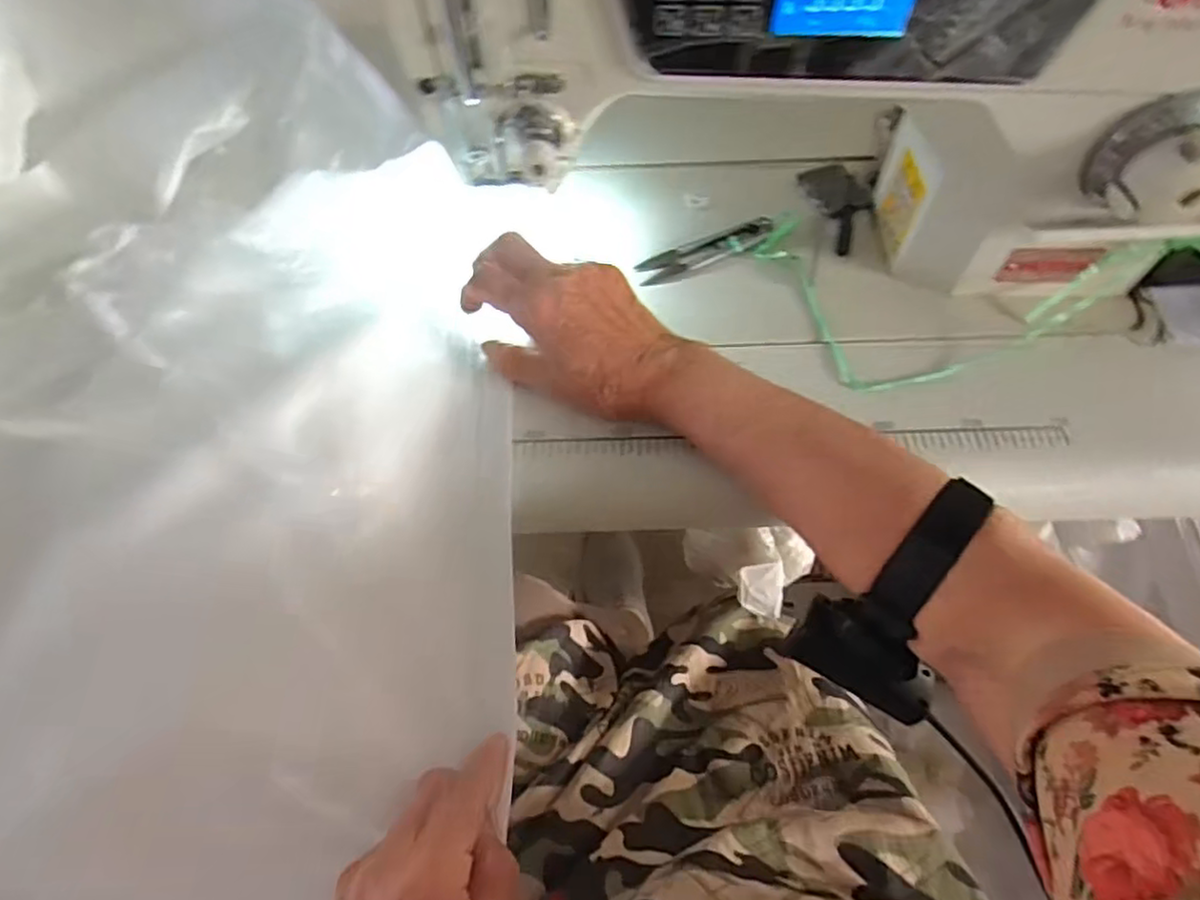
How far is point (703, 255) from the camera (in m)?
0.444
